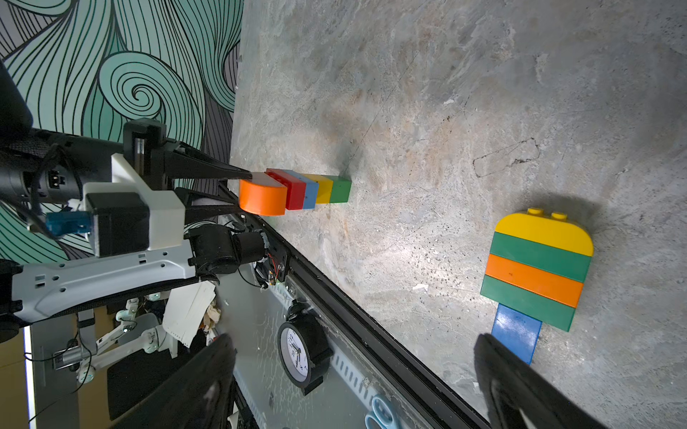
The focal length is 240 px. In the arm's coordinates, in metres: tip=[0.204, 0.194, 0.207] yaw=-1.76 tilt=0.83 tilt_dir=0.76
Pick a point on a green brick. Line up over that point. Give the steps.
Green brick: at (547, 310)
Where the gripper would land: (486, 262)
Offset right in the image ~ 0.051 m
Offset up in the image ~ -0.023 m
Image right, in the arm's axes = (cos(yaw), sin(yaw)) = (cos(-1.76), sin(-1.76)) = (-0.188, -0.982)
Image up, in the arm's axes = (-sin(yaw), cos(yaw)) = (0.982, -0.188)
Move = offset right * image right + offset up * image up = 0.051 * (-0.188, -0.982) + (-0.023) * (0.982, -0.188) = (-0.032, -0.046) m
Goal = tip + move = (0.204, 0.194) + (-0.032, -0.046) = (0.172, 0.148) m
Length of the move = sqrt((-0.032)**2 + (-0.046)**2) = 0.056 m
Lined up before the move (within 0.02 m)? 0.056 >= 0.02, so no
